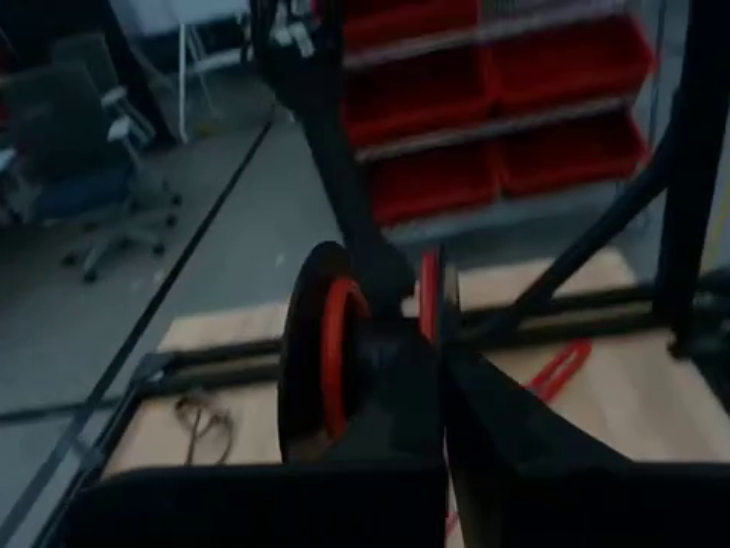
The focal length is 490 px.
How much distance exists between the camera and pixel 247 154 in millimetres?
4127

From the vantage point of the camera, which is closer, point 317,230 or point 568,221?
point 568,221

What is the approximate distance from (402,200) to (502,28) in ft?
2.320

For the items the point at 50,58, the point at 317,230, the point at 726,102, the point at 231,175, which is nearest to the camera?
the point at 726,102

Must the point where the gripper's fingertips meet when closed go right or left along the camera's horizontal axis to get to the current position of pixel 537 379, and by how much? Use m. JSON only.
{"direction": "right", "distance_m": 0.184}

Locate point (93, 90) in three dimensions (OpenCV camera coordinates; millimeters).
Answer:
(-1515, -1028, 2863)

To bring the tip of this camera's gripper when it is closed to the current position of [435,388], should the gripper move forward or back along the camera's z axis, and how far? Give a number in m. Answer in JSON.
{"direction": "back", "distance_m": 0.029}

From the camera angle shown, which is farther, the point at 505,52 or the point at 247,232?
the point at 247,232

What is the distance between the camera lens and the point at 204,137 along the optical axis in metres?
4.878

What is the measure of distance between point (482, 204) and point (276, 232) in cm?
133.4

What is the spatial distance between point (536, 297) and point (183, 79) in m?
4.909

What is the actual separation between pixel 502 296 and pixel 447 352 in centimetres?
63.1

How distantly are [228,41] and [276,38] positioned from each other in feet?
16.031

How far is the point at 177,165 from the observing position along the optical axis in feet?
14.269

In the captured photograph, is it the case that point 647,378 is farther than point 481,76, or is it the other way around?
point 481,76

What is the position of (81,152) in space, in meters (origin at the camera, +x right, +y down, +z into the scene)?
(-1.624, -0.696, 2.942)

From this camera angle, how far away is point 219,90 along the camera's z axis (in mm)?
4952

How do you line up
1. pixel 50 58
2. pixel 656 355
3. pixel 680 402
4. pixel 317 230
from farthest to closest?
pixel 50 58
pixel 317 230
pixel 656 355
pixel 680 402

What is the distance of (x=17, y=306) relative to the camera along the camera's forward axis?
2.816 meters

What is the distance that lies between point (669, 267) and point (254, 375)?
1.762ft

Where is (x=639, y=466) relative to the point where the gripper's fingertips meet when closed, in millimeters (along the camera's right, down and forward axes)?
(3, -5, -72)

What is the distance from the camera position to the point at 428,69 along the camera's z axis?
1890mm

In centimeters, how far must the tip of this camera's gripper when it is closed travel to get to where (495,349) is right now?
54.1

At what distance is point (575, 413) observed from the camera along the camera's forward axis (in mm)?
519

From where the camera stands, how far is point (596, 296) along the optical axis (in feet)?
2.075

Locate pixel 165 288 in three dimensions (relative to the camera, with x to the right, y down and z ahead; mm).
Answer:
(-966, 71, 2464)

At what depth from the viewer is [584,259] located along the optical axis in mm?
545
